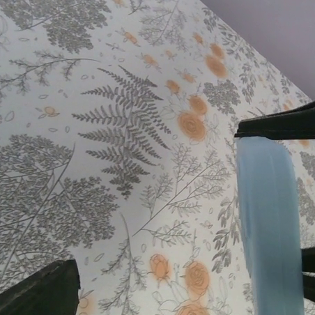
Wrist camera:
how far left right up down to get on the phone case at (268,230)
A rough figure will do.
Answer: 2 cm to the right, 2 cm up
